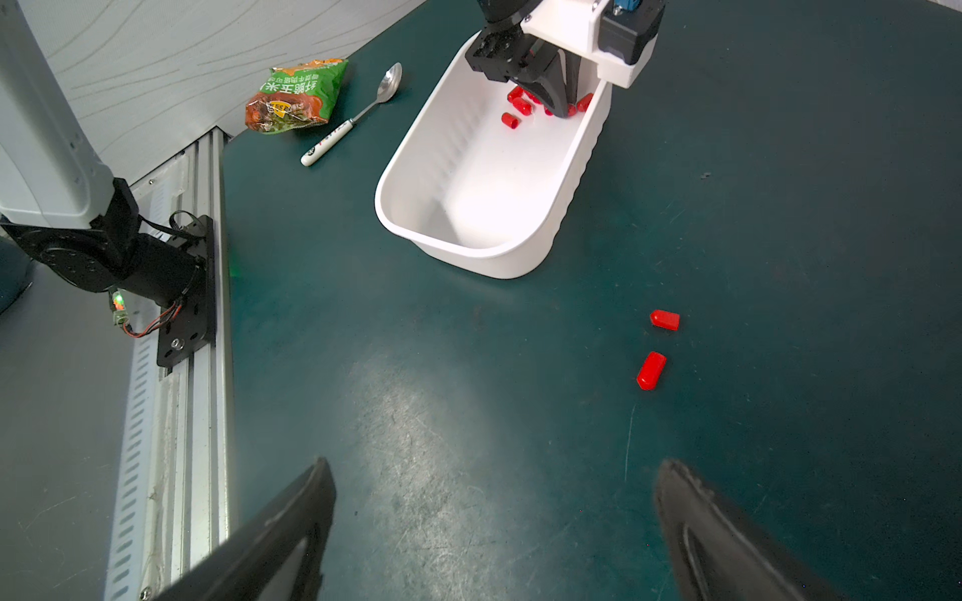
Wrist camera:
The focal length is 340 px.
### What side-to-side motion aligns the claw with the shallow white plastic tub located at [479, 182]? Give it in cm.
Left 1.3cm

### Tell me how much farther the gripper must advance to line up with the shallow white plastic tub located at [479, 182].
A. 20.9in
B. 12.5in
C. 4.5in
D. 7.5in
B

